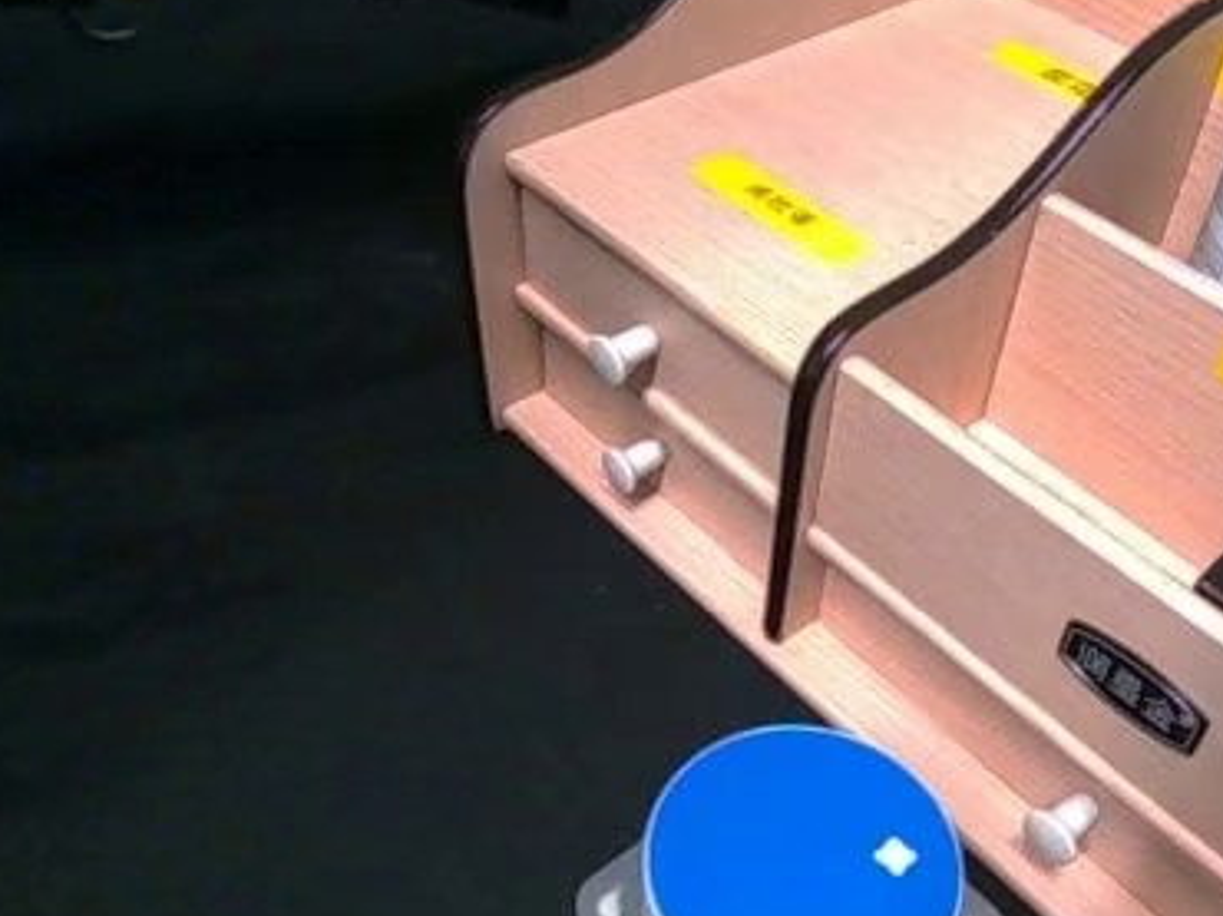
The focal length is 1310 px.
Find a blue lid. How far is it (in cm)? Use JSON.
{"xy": [801, 858], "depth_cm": 21.7}
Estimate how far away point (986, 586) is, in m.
0.247
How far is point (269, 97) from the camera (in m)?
0.481
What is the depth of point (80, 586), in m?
0.322
